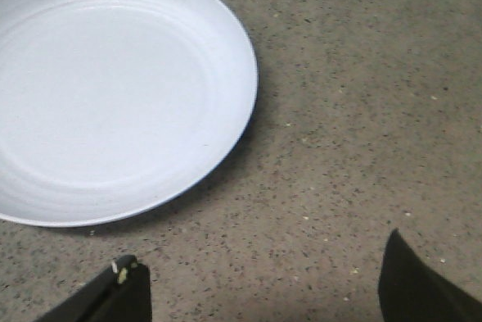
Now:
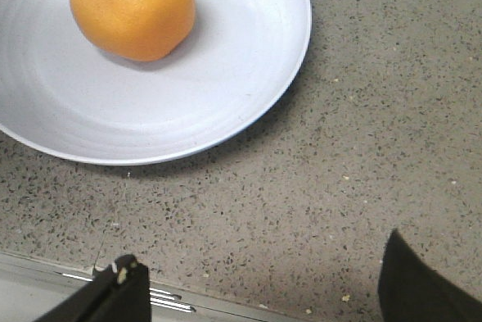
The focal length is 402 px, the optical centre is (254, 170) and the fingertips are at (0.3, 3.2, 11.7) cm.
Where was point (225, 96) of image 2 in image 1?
[184, 147]
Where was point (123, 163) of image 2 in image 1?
[87, 223]
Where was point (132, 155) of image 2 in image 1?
[95, 214]
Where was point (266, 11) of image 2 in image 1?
[216, 65]
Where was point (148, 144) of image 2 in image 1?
[109, 201]
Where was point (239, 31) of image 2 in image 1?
[193, 85]
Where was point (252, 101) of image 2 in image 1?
[210, 150]
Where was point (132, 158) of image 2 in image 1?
[95, 217]
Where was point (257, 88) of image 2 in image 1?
[213, 138]
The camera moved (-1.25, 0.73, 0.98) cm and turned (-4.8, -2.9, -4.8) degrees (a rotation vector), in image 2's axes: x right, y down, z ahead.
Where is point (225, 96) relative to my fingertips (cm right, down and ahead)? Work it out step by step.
Same point in image 1: (184, 147)
Lens distortion: small
Without the rotation = (184, 147) rotated by (4.8, 2.9, 4.8) degrees = (208, 108)
Shift in x = 208 - 225 = -17 px
Pixels from centre = 208 - 254 = -46 px
Depth = (focal length * move right - pixels from centre * move ahead) / shift = (402 * (-1.25) - (-46) * 0.98) / (-17) = (-502.5 - (-45.08)) / (-17) = -457.42 / (-17) = 26.9 cm
Right of the camera = (x - centre x) * depth / focal length = (225 - 254) * 26.9 / 402 = -1.9 cm
Down from the camera = (y - centre y) * depth / focal length = (96 - 170) * 26.9 / 402 = -5.0 cm
Offset = (right, down, depth) - fingertips = (-1.9, -5.0, 26.9) - (0.3, 3.2, 11.7) = (-2.2, -8.2, 15.2) cm
Between the fingers? no
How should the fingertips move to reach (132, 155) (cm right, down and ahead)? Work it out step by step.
Same point in image 1: (95, 214)
Lens distortion: small
Without the rotation = (95, 214) rotated by (4.8, 2.9, 4.8) degrees = (117, 167)
Shift in x = 117 - 132 = -15 px
Pixels from centre = 117 - 254 = -137 px
Depth = (focal length * move right - pixels from centre * move ahead) / shift = (402 * (-1.25) - (-137) * 0.98) / (-15) = (-502.5 - (-134.26)) / (-15) = -368.24 / (-15) = 24.5 cm
Right of the camera = (x - centre x) * depth / focal length = (132 - 254) * 24.5 / 402 = -7.4 cm
Down from the camera = (y - centre y) * depth / focal length = (155 - 170) * 24.5 / 402 = -0.9 cm
Offset = (right, down, depth) - fingertips = (-7.4, -0.9, 24.5) - (0.3, 3.2, 11.7) = (-7.7, -4.1, 12.8) cm
Between the fingers? no
